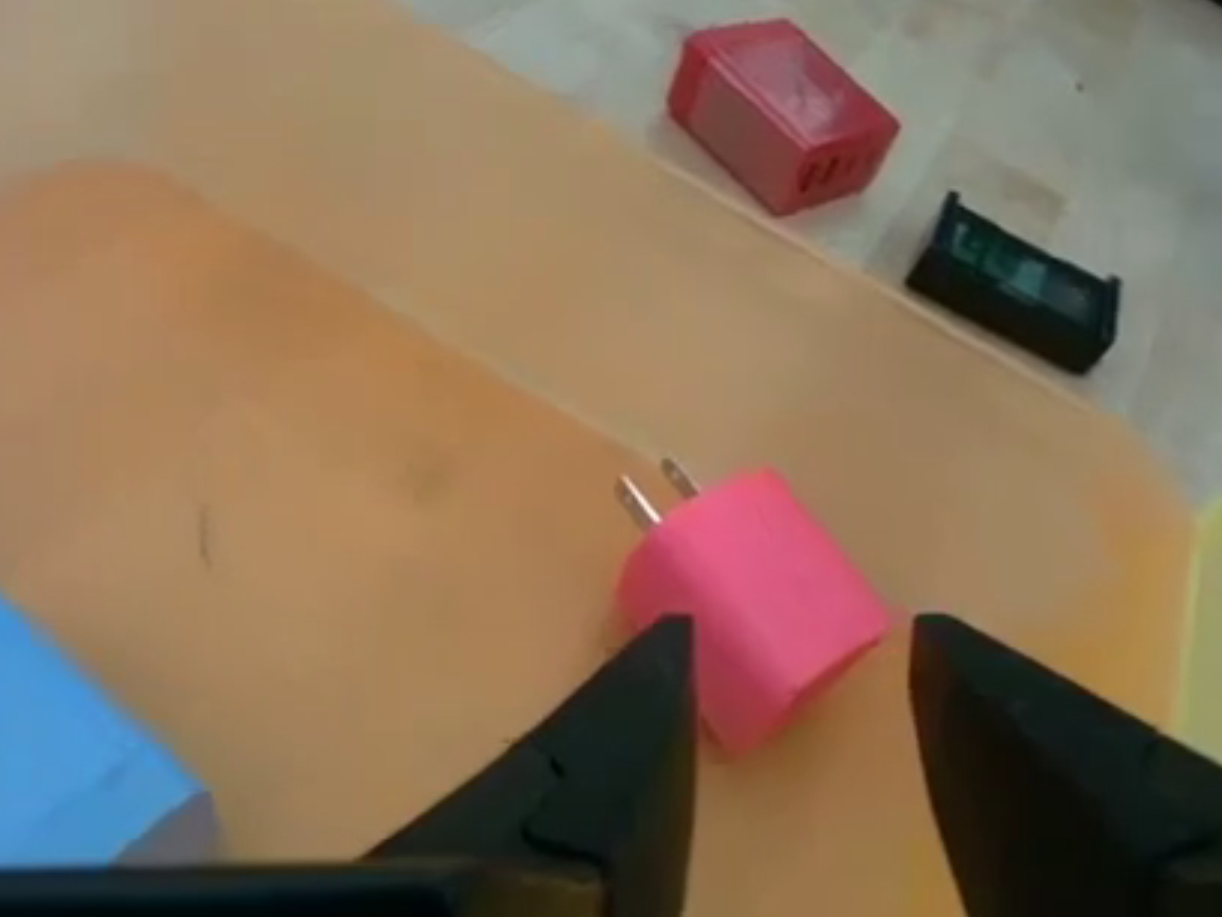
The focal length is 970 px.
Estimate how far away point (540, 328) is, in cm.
22.7
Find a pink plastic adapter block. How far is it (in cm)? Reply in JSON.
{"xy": [753, 609], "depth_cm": 16.9}
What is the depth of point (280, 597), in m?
0.178
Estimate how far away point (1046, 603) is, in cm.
19.6
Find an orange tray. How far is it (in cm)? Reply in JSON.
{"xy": [136, 379], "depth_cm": 19.6}
